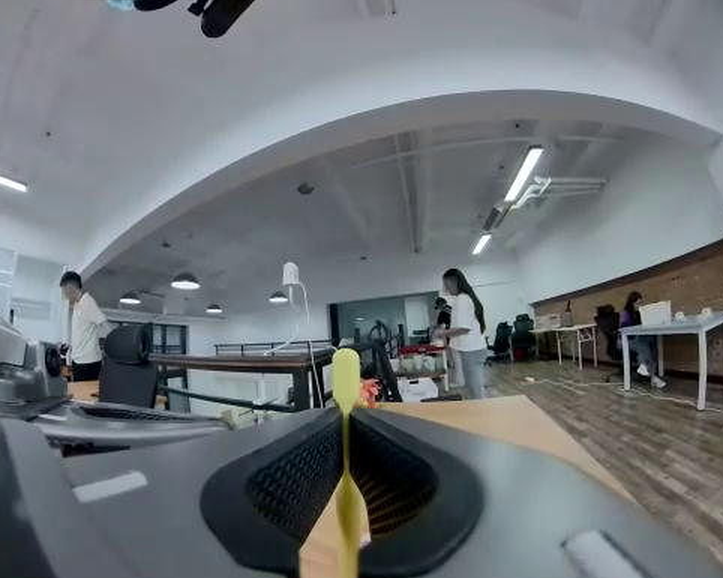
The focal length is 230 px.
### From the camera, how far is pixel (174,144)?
Looks like 1492 mm.

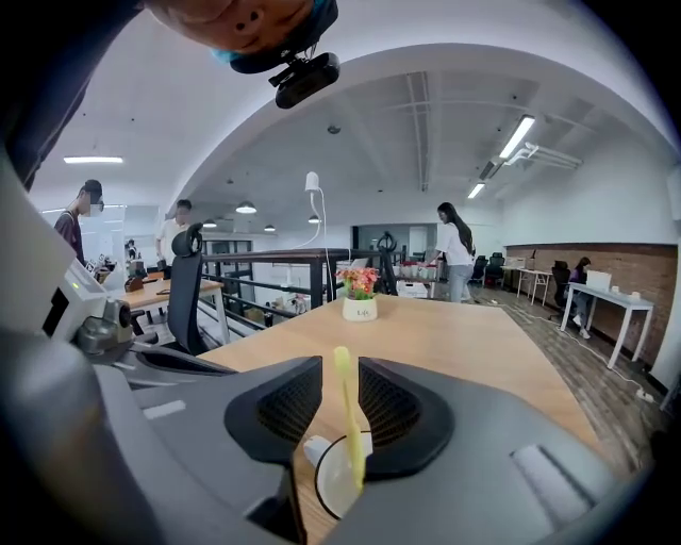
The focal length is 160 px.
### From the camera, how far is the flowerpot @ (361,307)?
Looks like 520 mm.

